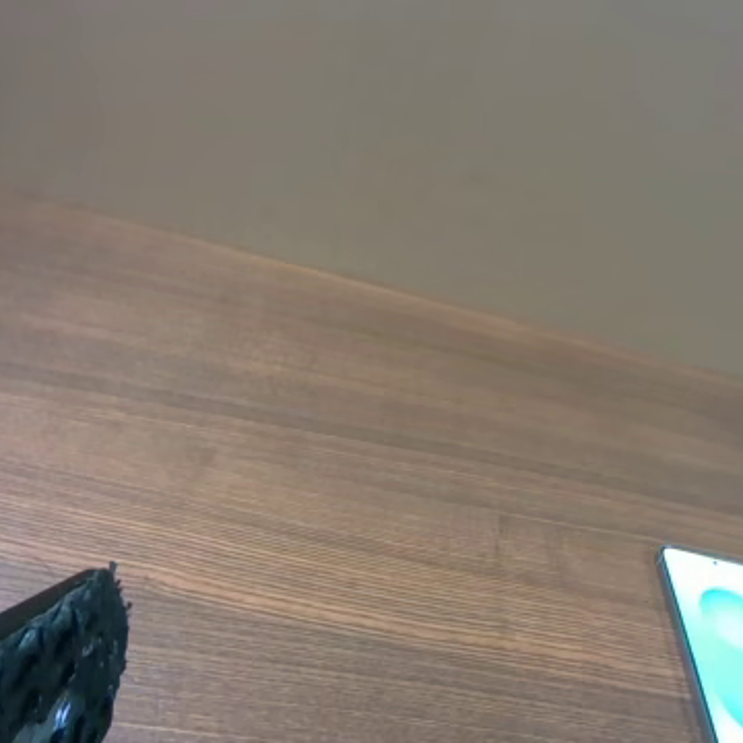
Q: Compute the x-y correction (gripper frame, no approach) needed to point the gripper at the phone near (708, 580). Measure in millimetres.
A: Right: 147 mm; down: 202 mm.
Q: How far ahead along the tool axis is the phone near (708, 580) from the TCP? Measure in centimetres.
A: 21.9 cm.
